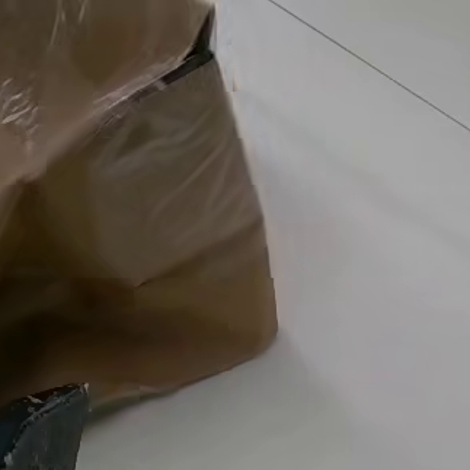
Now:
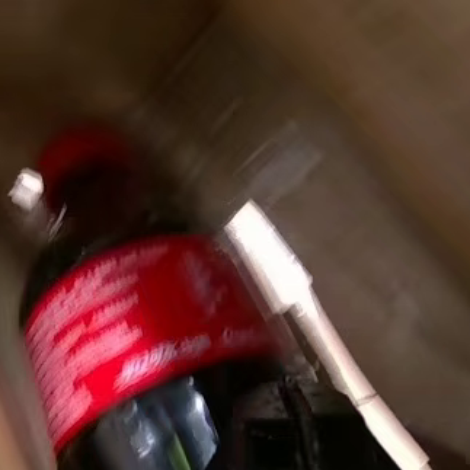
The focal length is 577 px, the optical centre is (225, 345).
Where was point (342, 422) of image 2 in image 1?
on the gripper
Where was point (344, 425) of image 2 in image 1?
on the gripper
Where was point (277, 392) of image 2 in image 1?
on the gripper
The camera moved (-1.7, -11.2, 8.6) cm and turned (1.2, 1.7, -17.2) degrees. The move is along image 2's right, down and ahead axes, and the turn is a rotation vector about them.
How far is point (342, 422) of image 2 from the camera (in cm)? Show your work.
Match in image 1: it moves with the camera, so can't triangulate
Estimated depth: about 7.4 cm
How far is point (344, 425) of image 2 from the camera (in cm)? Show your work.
Match in image 1: it moves with the camera, so can't triangulate
Estimated depth: about 7.4 cm
